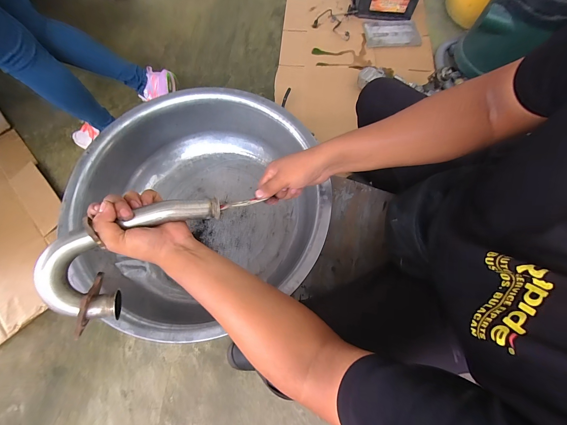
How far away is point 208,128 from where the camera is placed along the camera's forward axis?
626 mm

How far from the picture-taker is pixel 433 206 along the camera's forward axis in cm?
40.6

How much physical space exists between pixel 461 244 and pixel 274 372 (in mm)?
248

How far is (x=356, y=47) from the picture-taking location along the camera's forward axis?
4.327ft

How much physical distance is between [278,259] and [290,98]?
85.8 cm

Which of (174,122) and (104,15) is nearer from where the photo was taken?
(174,122)

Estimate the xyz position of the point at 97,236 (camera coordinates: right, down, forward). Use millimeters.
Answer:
(-225, 29, 302)

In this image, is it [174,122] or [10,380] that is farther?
[10,380]

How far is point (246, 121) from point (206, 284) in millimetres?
419

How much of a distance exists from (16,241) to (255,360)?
1.163 m

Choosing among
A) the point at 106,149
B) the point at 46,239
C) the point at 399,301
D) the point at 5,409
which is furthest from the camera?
the point at 46,239

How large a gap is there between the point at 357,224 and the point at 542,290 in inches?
16.82

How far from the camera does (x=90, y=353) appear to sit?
0.850 m

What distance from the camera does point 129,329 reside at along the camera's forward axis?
0.391m

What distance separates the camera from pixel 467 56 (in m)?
1.155

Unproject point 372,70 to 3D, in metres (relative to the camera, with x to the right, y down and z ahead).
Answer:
(0.410, -0.653, 1.144)

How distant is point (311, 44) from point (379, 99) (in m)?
0.932

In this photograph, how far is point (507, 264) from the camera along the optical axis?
0.680ft

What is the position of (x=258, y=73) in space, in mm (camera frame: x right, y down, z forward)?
(-121, -686, 1222)

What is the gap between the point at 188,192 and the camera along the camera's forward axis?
637mm

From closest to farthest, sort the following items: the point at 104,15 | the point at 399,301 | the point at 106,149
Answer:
the point at 399,301
the point at 106,149
the point at 104,15

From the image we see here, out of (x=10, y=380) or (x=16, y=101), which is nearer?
(x=10, y=380)

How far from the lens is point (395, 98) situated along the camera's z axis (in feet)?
2.018
